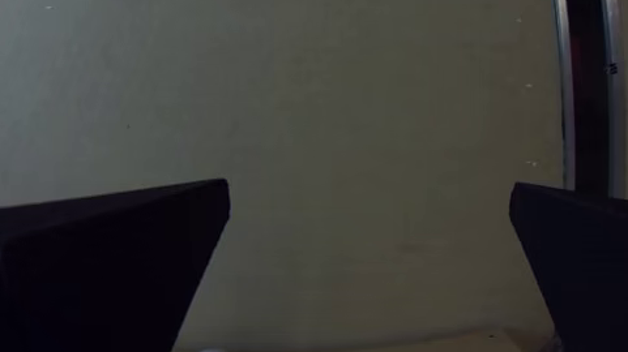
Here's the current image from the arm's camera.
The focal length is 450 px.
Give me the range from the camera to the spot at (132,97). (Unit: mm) approx. 552 mm
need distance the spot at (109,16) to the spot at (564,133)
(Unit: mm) approx. 645 mm
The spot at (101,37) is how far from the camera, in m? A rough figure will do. approx. 0.54 m
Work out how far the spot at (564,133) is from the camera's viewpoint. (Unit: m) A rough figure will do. approx. 0.55 m
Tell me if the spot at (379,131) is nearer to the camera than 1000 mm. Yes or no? yes
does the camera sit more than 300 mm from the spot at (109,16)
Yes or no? yes
